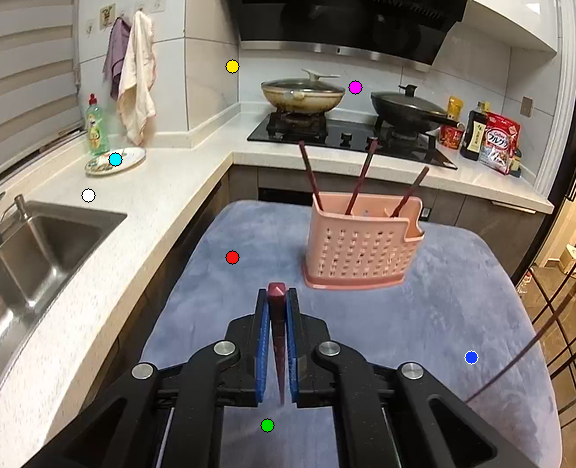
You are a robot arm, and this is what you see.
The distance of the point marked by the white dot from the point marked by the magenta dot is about 118.3 cm.
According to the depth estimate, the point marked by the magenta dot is 112.1 cm from the camera.
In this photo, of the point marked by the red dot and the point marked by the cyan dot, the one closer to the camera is the point marked by the red dot.
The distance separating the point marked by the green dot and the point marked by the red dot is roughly 30.2 cm.
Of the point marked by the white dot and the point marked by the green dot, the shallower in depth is the point marked by the green dot.
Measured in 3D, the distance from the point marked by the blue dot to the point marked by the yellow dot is 130.1 cm.
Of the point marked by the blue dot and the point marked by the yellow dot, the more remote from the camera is the point marked by the yellow dot.
